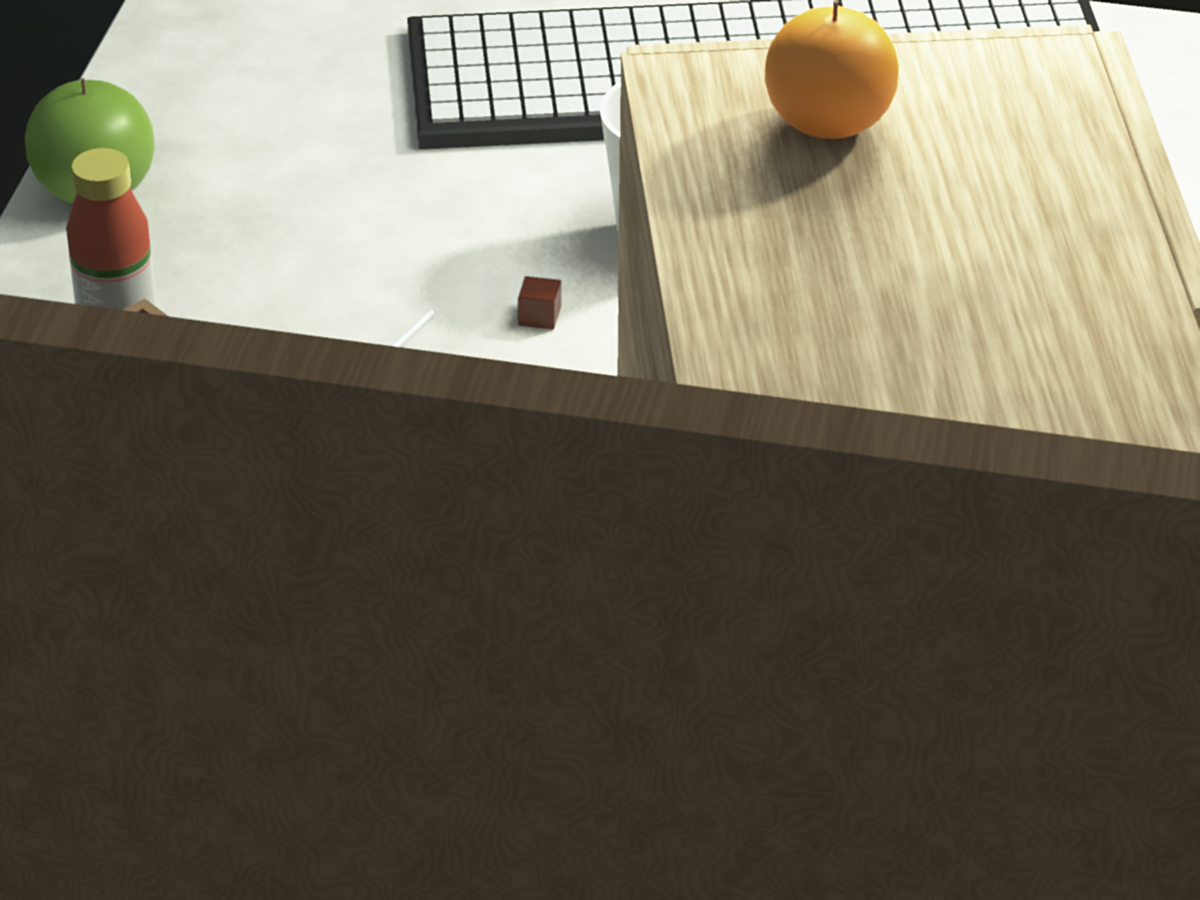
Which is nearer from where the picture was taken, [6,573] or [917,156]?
[6,573]

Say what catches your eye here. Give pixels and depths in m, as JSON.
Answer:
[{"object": "bottle", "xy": [108, 234], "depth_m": 1.810}]

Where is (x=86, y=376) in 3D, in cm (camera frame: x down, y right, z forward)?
(-2.1, -14.7, 97.1)

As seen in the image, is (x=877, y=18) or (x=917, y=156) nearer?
(x=917, y=156)

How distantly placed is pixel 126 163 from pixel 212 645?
0.812 metres

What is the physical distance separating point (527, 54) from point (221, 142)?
0.199m

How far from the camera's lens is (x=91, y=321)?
38.36 inches

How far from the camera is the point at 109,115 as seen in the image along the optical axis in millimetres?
1959

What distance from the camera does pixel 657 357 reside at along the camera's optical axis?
5.008 feet

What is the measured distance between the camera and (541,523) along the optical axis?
97.1cm

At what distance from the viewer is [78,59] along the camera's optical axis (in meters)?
3.656

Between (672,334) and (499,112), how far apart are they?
607 mm

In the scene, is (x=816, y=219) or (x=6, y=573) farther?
(x=816, y=219)

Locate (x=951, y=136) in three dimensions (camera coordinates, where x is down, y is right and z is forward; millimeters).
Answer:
(-147, 165, 1582)

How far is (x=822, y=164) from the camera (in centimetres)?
156.5

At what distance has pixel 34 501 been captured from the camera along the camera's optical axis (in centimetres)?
100.7

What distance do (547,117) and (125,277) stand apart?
0.333 metres

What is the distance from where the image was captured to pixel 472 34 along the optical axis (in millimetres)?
2112
